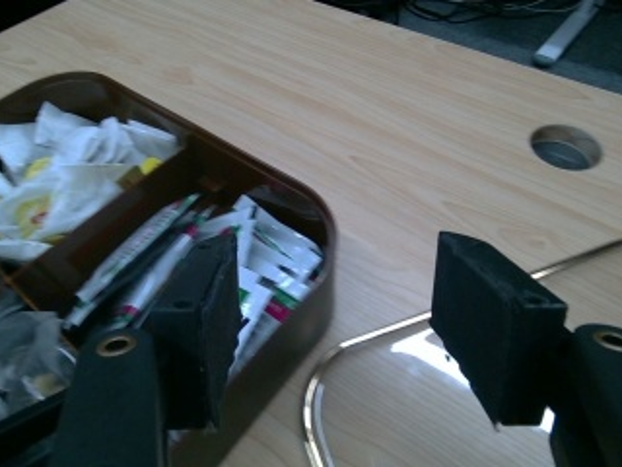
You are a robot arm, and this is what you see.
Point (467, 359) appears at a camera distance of 8.6 cm.
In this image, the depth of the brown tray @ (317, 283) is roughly 18.2 cm.
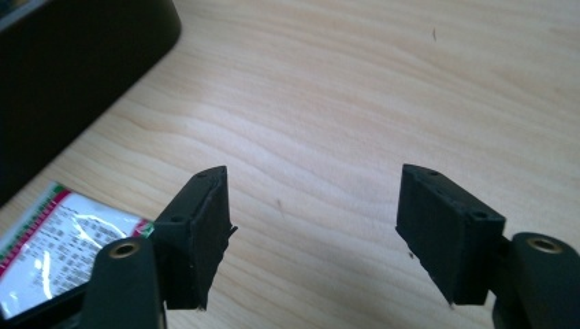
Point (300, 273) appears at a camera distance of 13.0 cm.
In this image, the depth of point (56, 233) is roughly 14.1 cm.
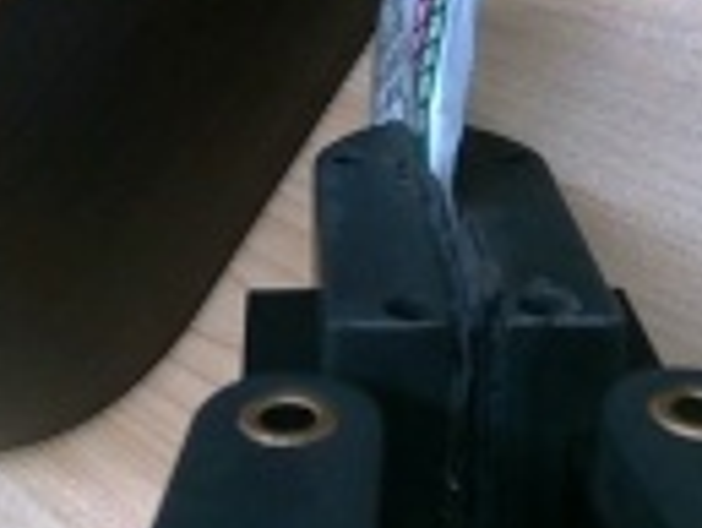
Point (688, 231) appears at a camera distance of 15.4 cm.
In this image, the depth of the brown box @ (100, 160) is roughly 14.9 cm.
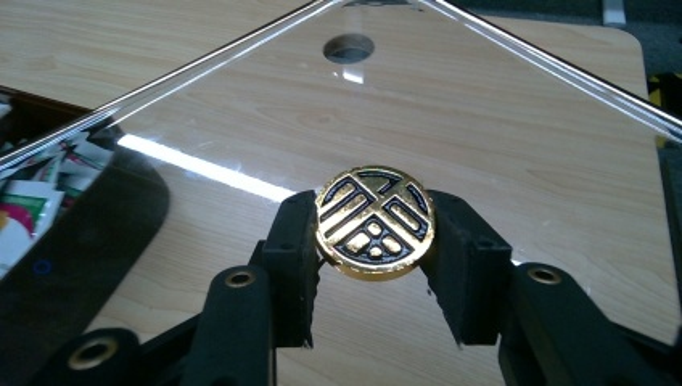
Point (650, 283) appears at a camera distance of 19.6 cm.
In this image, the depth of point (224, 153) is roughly 27.7 cm.
